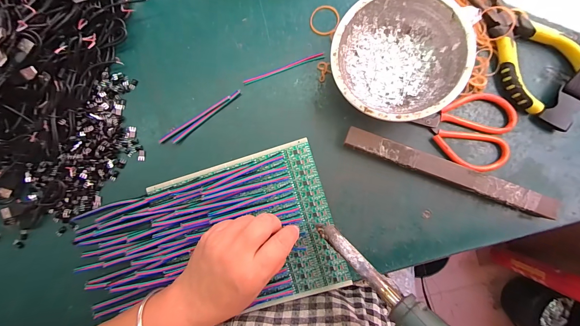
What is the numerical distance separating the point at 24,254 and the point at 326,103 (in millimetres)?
404

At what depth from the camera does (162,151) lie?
1.035ft

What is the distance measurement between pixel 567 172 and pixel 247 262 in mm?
338

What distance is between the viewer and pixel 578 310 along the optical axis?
833 mm

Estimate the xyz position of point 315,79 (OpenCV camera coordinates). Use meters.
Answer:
(0.029, -0.094, 0.310)

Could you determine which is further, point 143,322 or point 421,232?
point 421,232

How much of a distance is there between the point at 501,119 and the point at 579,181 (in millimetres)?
100

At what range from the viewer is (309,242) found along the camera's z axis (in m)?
0.30

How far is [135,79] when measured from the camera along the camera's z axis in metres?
0.32

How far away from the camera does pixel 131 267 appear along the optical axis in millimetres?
301

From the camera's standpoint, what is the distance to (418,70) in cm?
29.8

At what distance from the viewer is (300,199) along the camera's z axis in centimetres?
30.4

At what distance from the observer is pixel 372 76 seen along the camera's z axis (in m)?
0.30

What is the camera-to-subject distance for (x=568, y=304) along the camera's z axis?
860 mm

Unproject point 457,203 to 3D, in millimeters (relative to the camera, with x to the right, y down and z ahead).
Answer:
(178, 43, 295)

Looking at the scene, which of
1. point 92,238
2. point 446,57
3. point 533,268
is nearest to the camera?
point 446,57

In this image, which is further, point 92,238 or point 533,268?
point 533,268

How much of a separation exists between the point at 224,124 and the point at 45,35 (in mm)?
219

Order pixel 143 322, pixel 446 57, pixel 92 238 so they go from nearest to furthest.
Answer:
pixel 143 322 → pixel 446 57 → pixel 92 238

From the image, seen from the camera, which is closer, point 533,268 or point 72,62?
point 72,62

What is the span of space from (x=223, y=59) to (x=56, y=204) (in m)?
0.26

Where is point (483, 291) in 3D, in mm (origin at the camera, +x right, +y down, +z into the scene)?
(686, 454, 989)

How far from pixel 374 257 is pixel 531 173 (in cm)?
18.7
